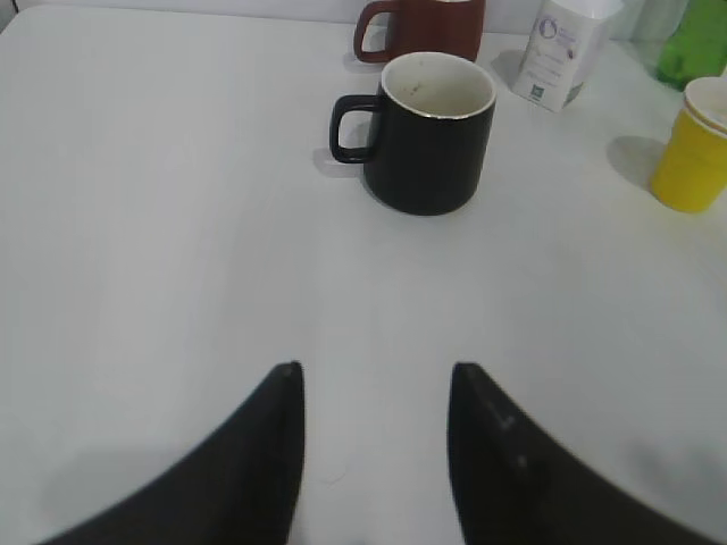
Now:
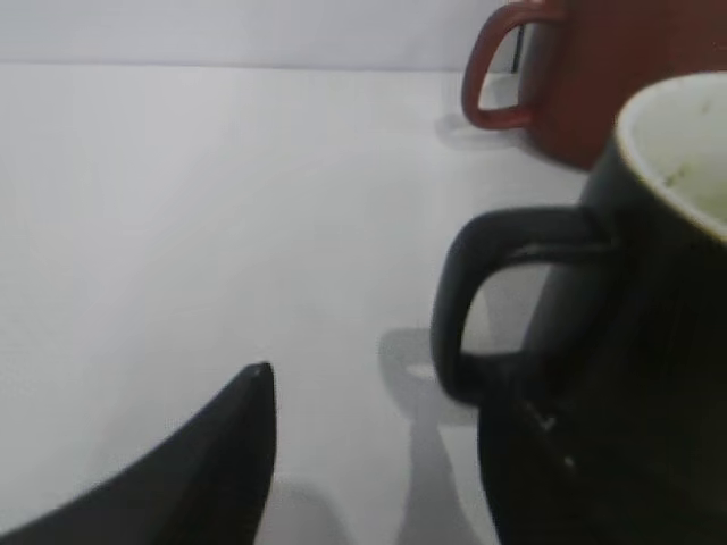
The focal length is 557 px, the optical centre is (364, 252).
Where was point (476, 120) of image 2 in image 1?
[361, 57]
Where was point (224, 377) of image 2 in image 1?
[250, 163]
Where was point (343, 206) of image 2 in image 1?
[294, 99]
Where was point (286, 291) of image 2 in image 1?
[271, 134]
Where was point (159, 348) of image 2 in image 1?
[222, 153]
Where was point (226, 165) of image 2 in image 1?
[233, 76]
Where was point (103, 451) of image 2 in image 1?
[211, 184]
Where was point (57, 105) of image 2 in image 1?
[126, 37]
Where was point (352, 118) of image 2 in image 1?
[297, 52]
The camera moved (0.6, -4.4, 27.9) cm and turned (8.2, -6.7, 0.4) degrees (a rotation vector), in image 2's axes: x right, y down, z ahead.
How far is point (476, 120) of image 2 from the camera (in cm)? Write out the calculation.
In image 1: (361, 57)
Lens distortion: small
With the camera's turn undone = (361, 57) rotated by (-8.2, 6.7, -0.4) degrees = (424, 142)
Shift in x = 424 - 476 = -52 px
Pixels from centre = 424 - 364 = 60 px
Depth = (focal length * move right - pixels from centre * move ahead) / shift = (557 * 0.6 - 60 * 27.9) / (-52) = (334.2 - 1674) / (-52) = -1339.8 / (-52) = 25.8 cm
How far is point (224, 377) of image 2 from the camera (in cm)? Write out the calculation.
In image 1: (250, 163)
Lens distortion: small
With the camera's turn undone = (250, 163) rotated by (-8.2, 6.7, -0.4) degrees = (317, 245)
Shift in y = 245 - 377 = -132 px
Pixels from centre = 245 - 252 = -7 px
Depth = (focal length * move down - pixels from centre * move ahead) / shift = (557 * (-4.4) - (-7) * 27.9) / (-132) = (-2450.8 - (-195.3)) / (-132) = -2255.5 / (-132) = 17.1 cm
